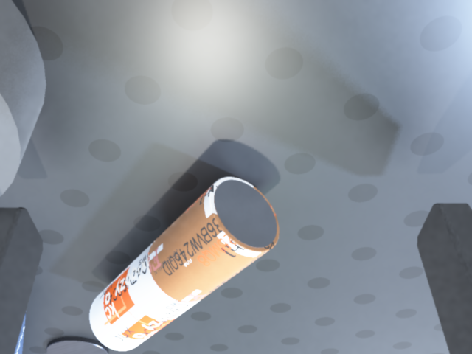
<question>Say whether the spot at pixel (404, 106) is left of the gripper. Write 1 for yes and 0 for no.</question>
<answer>0</answer>
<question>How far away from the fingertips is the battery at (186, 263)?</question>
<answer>I estimate 1.6 centimetres.</answer>
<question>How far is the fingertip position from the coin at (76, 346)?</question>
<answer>11.9 centimetres from the fingertips.</answer>
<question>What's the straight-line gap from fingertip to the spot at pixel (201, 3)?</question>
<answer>5.0 centimetres from the fingertips.</answer>
